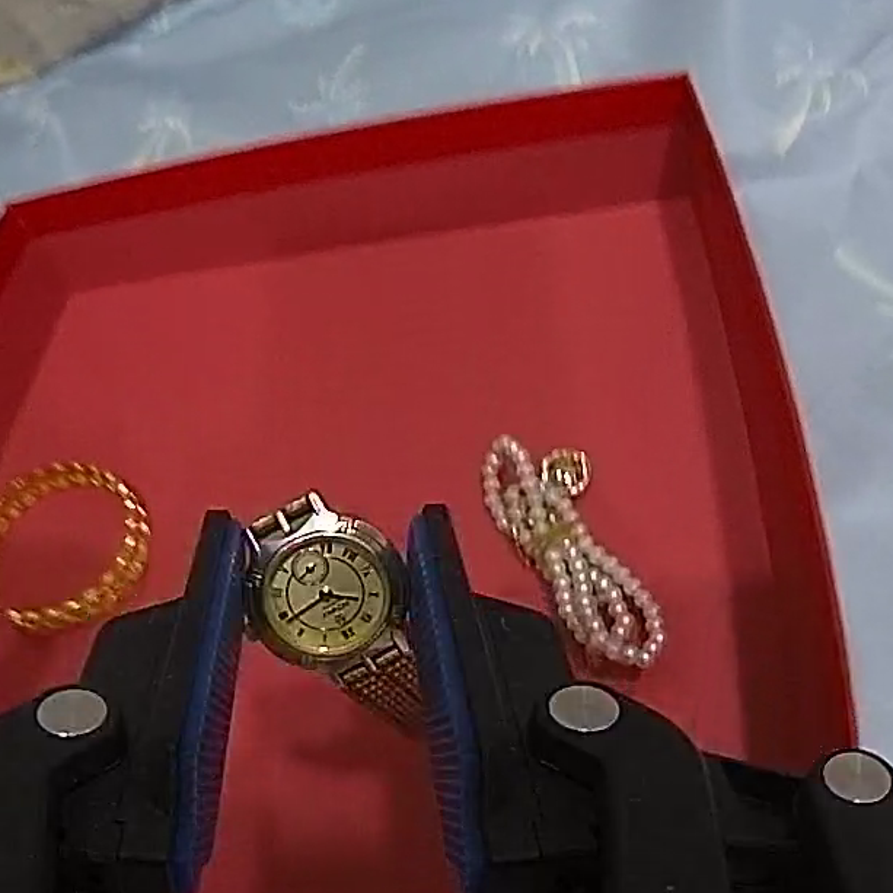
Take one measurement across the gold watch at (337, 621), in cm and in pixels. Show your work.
Actual size ≈ 2.0 cm
Endpoints: (311, 669), (386, 537)
Size in the image = √((386 − 311)² + (669 − 537)²) = 152 px
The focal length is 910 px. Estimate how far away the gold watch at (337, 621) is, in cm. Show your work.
Distance from the camera = focal length × actual size ÷ size in the image = 910 × 2.0 ÷ 152 = 12.0 cm
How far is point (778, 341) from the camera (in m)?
0.172
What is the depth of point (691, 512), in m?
0.204
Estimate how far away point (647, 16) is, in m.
0.307
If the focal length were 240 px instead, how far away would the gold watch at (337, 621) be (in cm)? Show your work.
Distance from the camera = focal length × actual size ÷ size in the image = 240 × 2.0 ÷ 152 = 3.2 cm
